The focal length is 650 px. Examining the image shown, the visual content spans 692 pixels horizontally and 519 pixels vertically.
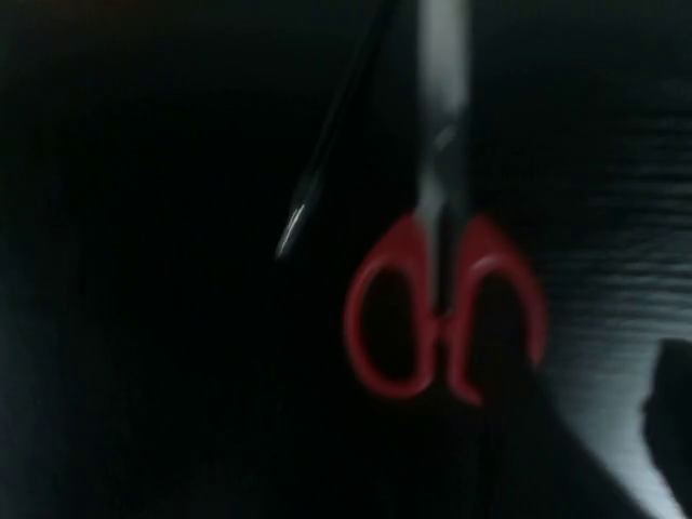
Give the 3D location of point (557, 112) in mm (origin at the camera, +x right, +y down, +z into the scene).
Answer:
(67, -50, 206)

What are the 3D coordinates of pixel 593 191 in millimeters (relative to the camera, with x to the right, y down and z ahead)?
(78, -26, 208)

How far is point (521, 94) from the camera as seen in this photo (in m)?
0.207

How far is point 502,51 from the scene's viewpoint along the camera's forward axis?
0.676 feet

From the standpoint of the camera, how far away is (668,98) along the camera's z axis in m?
0.200

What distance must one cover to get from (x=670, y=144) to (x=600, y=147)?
0.020 m

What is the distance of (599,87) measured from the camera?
0.665ft

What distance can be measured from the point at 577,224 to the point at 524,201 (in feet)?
0.059

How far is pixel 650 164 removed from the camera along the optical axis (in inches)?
8.01

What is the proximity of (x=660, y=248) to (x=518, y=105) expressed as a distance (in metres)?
0.063

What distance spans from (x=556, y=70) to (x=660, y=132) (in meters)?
0.037

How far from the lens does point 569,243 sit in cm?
21.1

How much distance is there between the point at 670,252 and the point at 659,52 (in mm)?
61

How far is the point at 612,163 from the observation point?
205 millimetres

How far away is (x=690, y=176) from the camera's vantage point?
20.2cm

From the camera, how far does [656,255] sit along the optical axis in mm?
207

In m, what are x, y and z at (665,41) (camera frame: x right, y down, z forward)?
(0.096, -0.069, 0.198)
